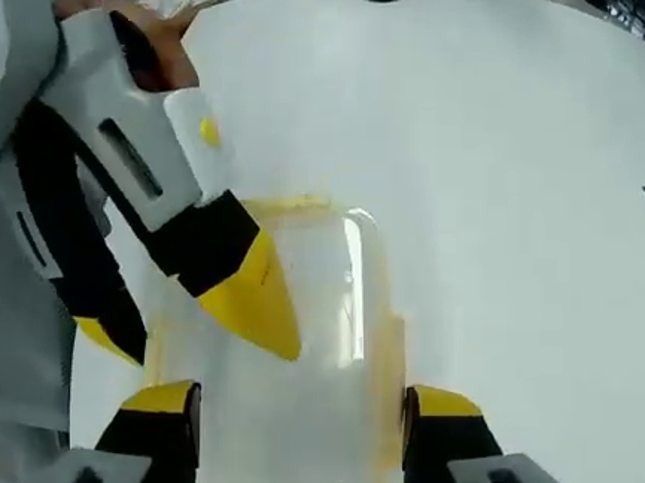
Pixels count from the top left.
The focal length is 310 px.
The z-distance from the camera to the point at (x=523, y=370) is 16.9 cm.
From the lens, the point at (x=395, y=204) is about 23.2 cm away.
Between the point at (x=252, y=157) and the point at (x=337, y=397), the one closer to the camera is the point at (x=337, y=397).
In the depth comparison of the point at (x=481, y=322) and the point at (x=392, y=204), the closer one is the point at (x=481, y=322).
The point at (x=383, y=403) appears at a camera distance of 17.6 cm.
